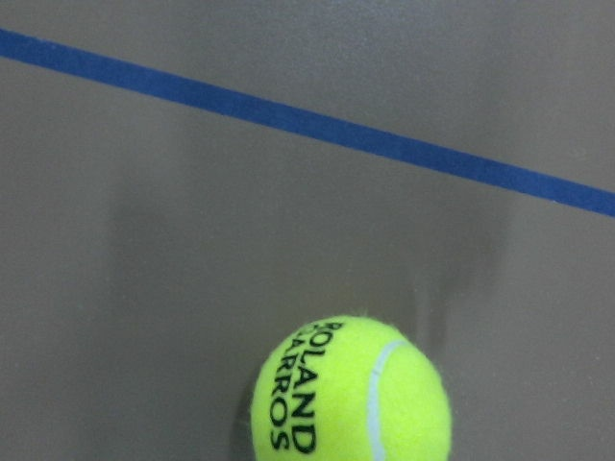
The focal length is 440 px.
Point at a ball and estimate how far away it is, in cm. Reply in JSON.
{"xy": [347, 391], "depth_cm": 12.9}
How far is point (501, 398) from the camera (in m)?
0.20
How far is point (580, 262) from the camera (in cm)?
19.6
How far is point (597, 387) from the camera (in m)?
0.20
